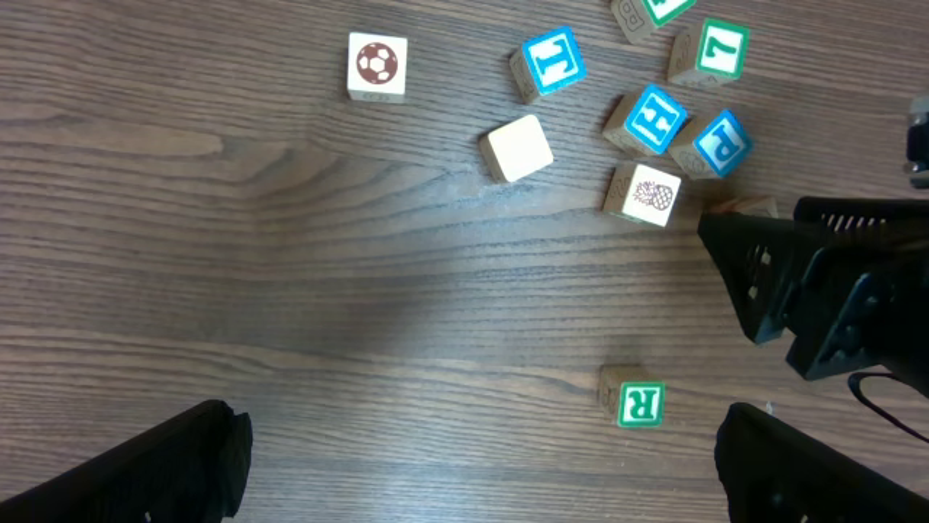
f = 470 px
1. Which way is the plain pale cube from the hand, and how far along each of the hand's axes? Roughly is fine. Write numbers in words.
right by three centimetres, then up by one centimetre, then forward by nineteen centimetres
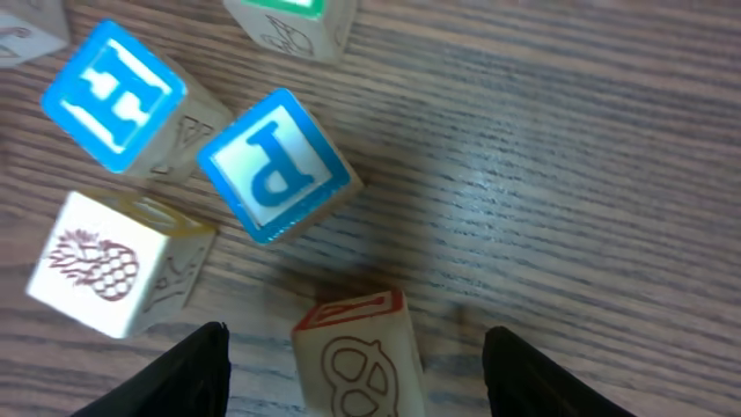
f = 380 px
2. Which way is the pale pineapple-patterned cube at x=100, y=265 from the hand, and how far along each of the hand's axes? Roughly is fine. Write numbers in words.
left by seven centimetres, then up by two centimetres, then forward by one centimetre
